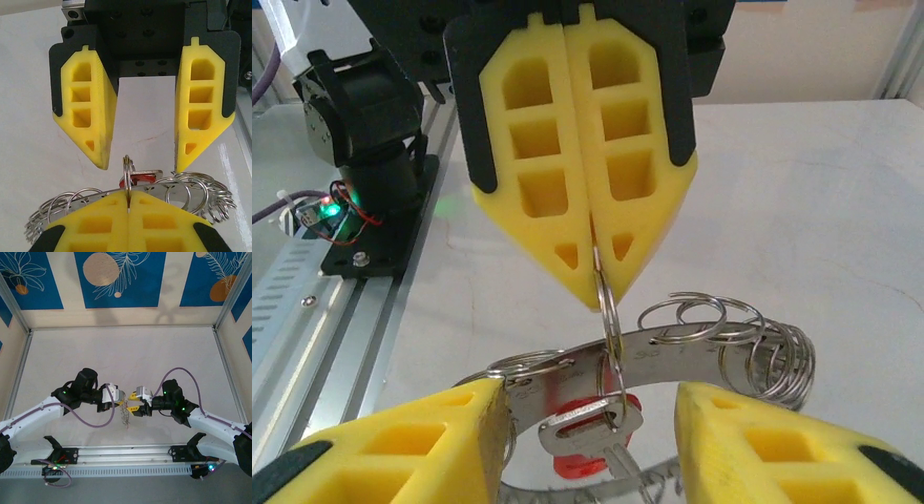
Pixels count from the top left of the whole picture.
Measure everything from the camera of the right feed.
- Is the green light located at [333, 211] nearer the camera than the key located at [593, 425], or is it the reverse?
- the key
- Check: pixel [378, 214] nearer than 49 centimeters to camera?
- yep
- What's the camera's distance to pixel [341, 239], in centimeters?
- approximately 36.9 centimeters
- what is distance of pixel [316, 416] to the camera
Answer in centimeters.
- approximately 25.6 centimeters
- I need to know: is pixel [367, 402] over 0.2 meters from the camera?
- yep
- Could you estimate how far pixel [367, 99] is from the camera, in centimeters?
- approximately 31.4 centimeters
